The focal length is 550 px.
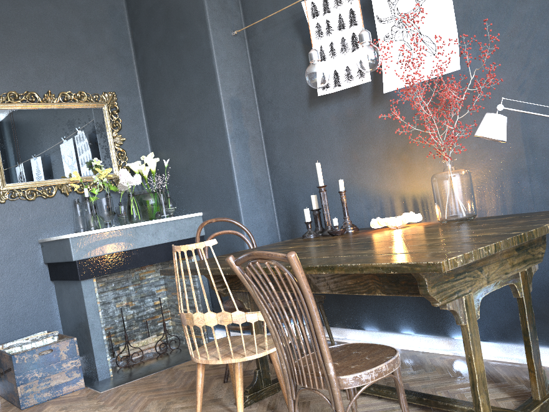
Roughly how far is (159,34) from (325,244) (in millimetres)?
2514

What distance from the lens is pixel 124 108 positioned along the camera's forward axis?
4.47m

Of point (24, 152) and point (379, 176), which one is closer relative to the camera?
point (379, 176)

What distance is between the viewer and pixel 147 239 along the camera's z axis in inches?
151

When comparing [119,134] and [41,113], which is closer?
[41,113]

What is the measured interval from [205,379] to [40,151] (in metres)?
2.06

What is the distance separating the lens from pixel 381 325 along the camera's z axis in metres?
3.30

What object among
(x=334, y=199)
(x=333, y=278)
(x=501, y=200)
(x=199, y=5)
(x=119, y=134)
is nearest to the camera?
(x=333, y=278)

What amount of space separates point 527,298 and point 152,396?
2.05 meters

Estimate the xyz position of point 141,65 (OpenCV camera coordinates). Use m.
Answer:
(-1.07, -1.14, 4.50)

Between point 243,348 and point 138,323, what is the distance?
2240 mm

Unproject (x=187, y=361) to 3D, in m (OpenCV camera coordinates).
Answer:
(-0.58, 1.04, 3.69)

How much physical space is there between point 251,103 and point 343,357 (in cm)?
241

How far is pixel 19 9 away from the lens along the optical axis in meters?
4.04

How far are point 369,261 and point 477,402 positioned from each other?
631mm

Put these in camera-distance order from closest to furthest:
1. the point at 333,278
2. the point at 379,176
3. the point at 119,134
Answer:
1. the point at 333,278
2. the point at 379,176
3. the point at 119,134

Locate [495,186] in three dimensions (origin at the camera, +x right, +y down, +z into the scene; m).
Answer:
(1.06, -0.09, 2.63)

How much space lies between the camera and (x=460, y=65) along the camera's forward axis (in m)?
2.69

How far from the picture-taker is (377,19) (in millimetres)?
2913

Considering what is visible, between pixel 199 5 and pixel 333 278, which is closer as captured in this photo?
pixel 333 278

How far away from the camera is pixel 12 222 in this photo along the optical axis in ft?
12.7

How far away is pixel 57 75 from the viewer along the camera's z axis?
4166mm

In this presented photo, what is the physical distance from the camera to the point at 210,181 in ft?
13.0
